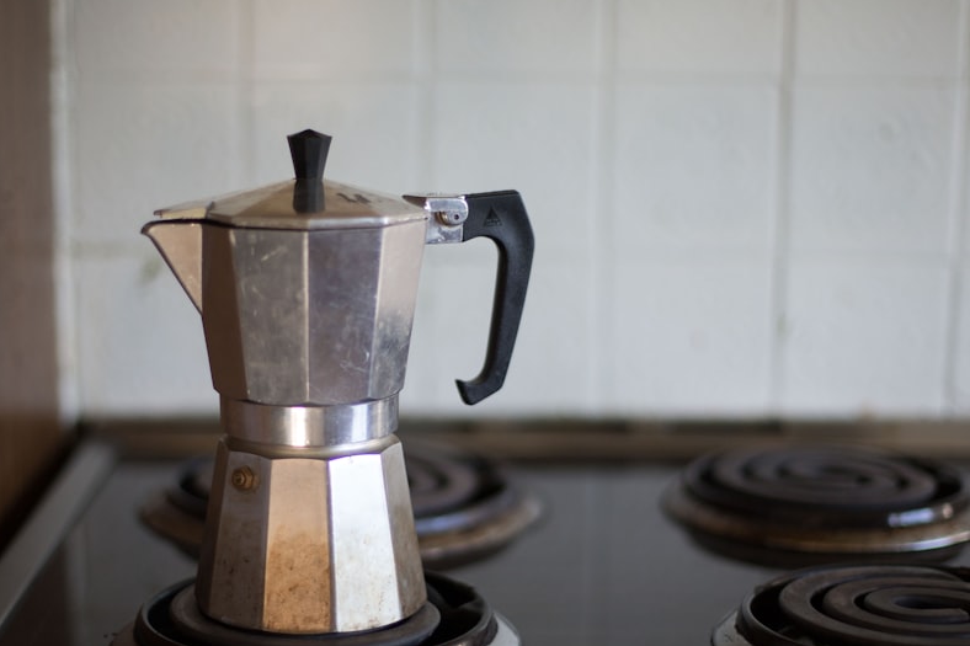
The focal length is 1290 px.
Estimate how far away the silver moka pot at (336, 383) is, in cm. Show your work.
Opposite edges: (311, 129), (311, 636)
True size ≈ 24.0 cm
Apparent size = 636 - 129 = 507 px
Distance from the camera = focal length · true size / apparent size = 1290 · 24.0 / 507 = 61.1 cm
